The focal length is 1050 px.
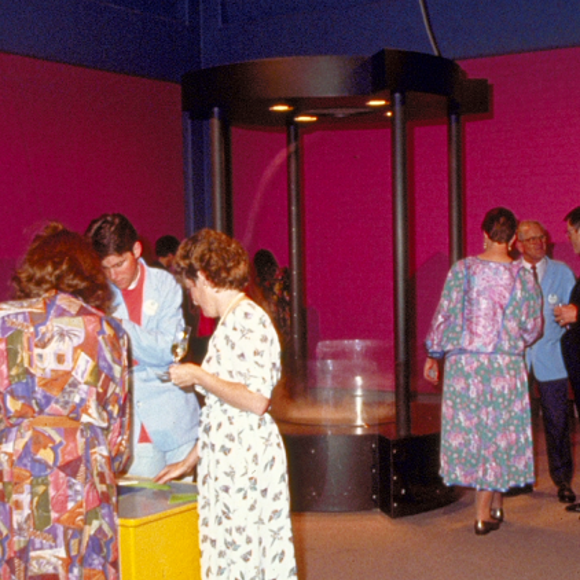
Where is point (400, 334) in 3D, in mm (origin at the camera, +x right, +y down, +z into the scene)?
(629, 254, 5966)

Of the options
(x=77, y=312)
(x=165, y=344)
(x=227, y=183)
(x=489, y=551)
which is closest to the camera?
(x=77, y=312)

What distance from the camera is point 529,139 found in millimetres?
9178

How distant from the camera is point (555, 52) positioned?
905 cm

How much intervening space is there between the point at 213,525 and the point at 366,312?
7062 millimetres

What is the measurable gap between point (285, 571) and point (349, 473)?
2620 millimetres

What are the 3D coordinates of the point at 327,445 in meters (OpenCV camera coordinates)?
(0.20, 0.85, 5.68)

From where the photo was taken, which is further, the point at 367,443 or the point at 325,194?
the point at 325,194

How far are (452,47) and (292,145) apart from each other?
2.47 m

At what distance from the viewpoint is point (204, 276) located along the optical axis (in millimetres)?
3143

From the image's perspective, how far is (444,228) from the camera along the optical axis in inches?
381

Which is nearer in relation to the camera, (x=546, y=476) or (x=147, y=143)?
(x=546, y=476)

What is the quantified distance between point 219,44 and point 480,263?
6.34m

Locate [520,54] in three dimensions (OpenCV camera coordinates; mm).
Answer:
(2009, -2055, 9213)

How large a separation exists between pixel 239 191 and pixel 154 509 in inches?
311

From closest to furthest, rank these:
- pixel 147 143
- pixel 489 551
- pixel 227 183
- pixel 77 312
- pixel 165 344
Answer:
pixel 77 312, pixel 165 344, pixel 489 551, pixel 227 183, pixel 147 143

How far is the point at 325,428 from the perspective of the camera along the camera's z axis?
586cm

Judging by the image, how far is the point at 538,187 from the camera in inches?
360

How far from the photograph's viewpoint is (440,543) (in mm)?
5104

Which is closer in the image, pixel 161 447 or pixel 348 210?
pixel 161 447

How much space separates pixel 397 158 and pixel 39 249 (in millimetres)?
3440

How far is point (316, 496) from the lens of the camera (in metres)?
5.75

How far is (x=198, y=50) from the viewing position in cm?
1084
